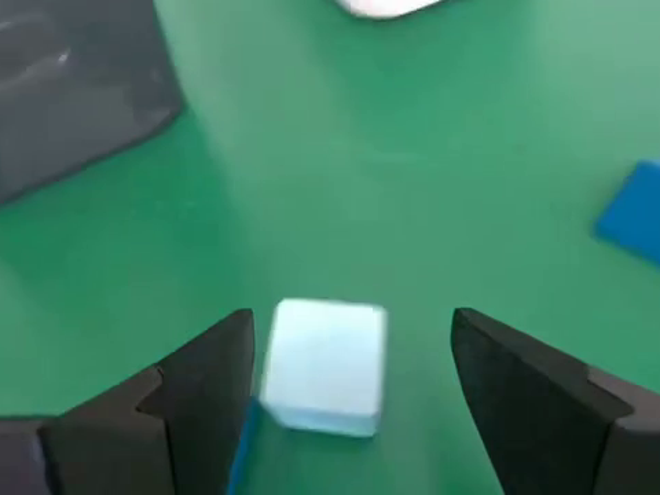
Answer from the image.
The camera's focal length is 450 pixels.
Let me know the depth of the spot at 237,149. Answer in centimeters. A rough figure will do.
19 cm
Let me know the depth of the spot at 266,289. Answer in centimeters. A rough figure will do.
16 cm
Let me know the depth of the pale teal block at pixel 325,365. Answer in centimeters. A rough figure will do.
11 cm
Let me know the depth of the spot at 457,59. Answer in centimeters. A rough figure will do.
22 cm
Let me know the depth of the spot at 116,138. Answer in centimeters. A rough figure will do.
19 cm
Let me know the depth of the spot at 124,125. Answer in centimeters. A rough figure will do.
19 cm
